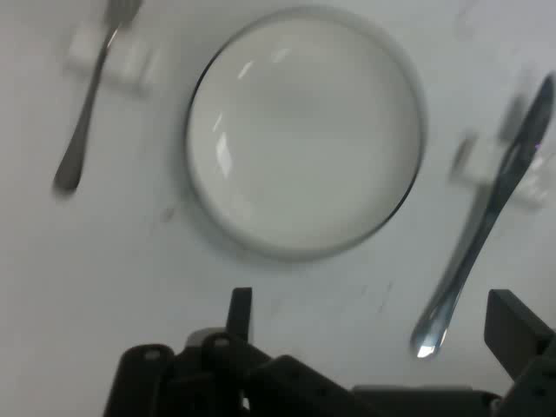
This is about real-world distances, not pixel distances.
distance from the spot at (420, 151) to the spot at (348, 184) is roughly 6 cm
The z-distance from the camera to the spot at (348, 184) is 42 cm.
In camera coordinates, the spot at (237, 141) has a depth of 42 cm.
